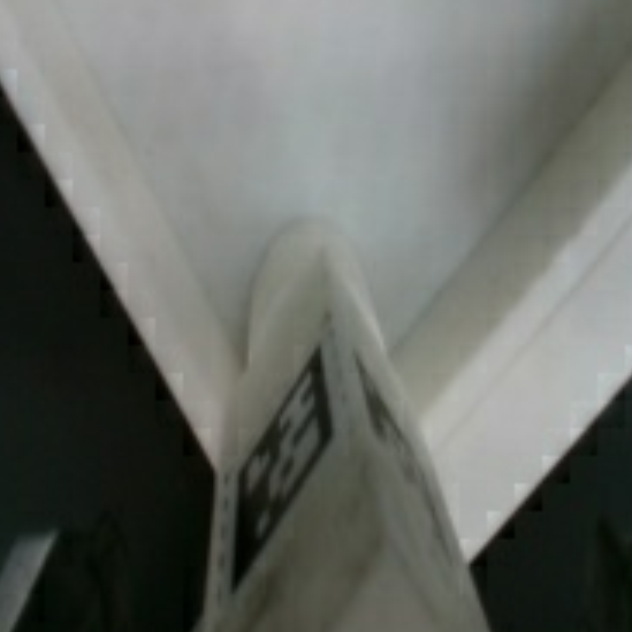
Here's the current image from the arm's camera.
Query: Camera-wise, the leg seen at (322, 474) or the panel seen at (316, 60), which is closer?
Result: The leg is closest.
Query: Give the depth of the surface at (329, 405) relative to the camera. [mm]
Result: Estimated at 83 mm.
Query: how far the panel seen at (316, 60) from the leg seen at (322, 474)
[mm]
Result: It comes to 79 mm.
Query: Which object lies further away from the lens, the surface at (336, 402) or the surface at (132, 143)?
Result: The surface at (132, 143) is the farther one.
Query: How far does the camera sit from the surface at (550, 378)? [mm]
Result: Maybe 131 mm.
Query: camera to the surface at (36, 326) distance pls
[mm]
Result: It's roughly 147 mm from the lens.
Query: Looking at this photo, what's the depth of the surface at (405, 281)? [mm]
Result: Roughly 151 mm from the viewpoint.
